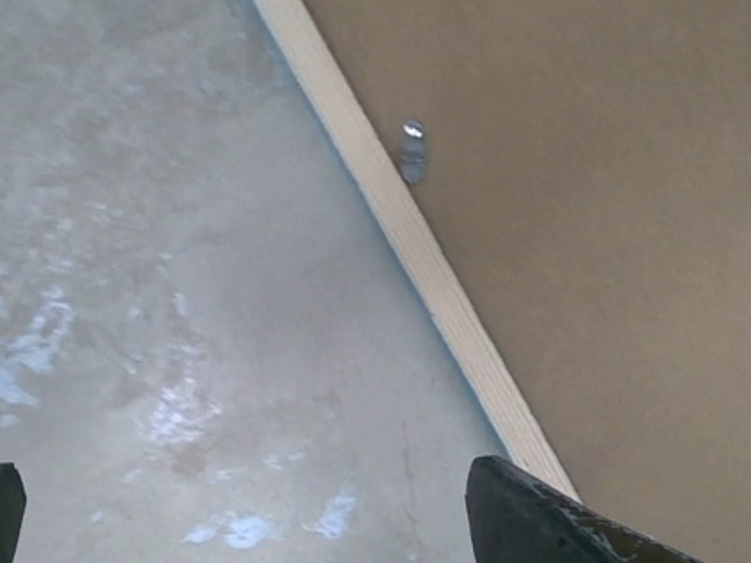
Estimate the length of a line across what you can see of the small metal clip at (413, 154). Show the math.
True span ≈ 2.3 cm
Endpoints: (413, 119), (413, 183)
Span in the image = 183 − 119 = 64 px
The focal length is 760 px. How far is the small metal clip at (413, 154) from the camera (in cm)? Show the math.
Depth = focal length × true span / span in the image = 760 × 2.3 / 64 = 27.3 cm
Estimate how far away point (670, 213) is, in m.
0.276
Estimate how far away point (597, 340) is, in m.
0.279
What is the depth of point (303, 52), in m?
0.284
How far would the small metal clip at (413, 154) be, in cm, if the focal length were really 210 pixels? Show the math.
Depth = focal length × true span / span in the image = 210 × 2.3 / 64 = 7.5 cm
